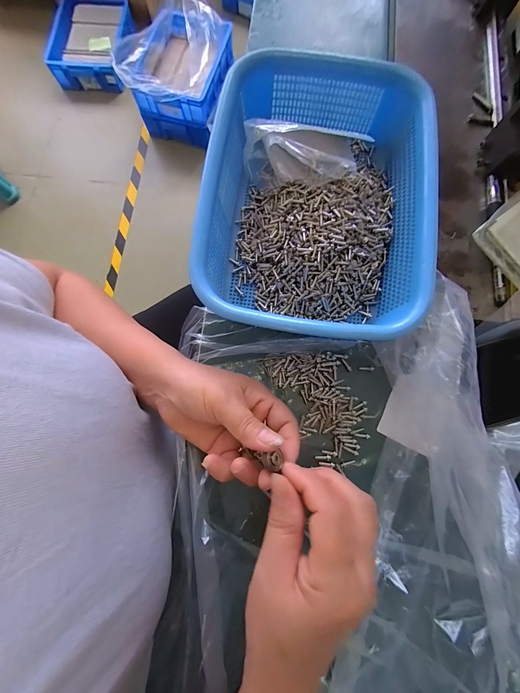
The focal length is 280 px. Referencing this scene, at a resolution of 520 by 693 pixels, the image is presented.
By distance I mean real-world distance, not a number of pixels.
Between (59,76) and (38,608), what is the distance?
2.04 metres

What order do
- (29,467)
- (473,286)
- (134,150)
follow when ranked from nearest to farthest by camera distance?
(29,467) → (473,286) → (134,150)

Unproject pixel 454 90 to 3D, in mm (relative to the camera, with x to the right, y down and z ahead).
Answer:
(240, -316, 342)

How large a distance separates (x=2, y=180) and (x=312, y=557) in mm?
1727

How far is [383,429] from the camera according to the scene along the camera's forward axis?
27.6 centimetres

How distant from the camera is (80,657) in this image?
145 mm

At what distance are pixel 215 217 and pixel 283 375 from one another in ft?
0.55

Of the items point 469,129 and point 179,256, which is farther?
point 179,256

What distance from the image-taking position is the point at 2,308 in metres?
0.19

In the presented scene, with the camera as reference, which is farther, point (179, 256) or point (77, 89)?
point (77, 89)

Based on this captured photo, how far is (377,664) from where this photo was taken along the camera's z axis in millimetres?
212

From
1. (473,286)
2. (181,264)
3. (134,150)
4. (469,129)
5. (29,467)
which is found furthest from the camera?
(134,150)

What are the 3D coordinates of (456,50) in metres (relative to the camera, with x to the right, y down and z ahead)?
(0.247, -0.373, 0.348)

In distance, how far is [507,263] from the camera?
274 mm

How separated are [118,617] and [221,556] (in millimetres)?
75

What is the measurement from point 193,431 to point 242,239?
210mm

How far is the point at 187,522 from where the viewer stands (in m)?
0.25

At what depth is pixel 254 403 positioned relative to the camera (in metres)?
0.24

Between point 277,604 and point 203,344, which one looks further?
point 203,344

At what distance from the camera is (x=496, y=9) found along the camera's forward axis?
1.154 feet

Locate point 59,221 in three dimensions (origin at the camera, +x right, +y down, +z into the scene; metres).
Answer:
(-0.934, -0.583, 1.292)

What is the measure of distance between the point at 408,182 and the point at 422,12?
272 millimetres

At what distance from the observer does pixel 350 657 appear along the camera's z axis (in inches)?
8.24
